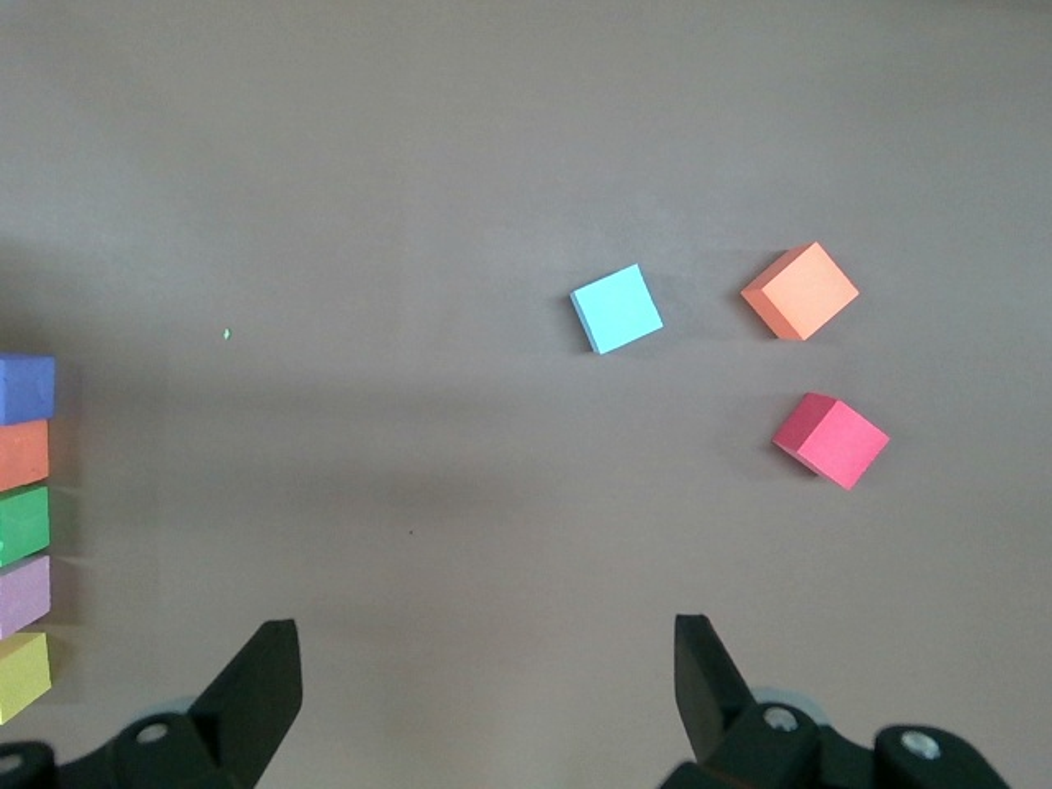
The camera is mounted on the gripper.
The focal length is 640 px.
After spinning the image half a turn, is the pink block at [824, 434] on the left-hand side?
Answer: yes
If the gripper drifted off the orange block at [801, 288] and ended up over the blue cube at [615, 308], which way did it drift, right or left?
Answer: left
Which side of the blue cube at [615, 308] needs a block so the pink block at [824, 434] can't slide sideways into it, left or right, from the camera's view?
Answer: right
